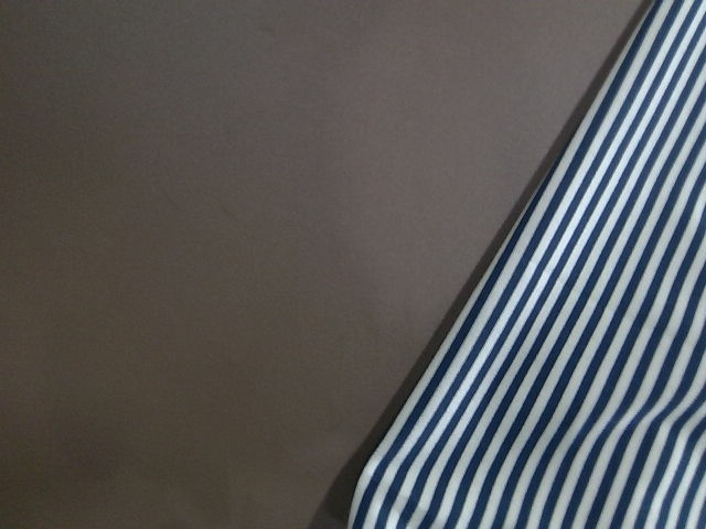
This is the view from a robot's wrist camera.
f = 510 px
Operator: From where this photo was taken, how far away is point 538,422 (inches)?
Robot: about 6.7 in
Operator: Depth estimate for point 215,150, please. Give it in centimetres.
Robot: about 17.8 cm
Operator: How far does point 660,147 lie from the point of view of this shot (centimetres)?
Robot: about 17.9 cm
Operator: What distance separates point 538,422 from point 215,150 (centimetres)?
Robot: about 14.3 cm
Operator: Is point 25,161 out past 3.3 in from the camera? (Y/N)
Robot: Y
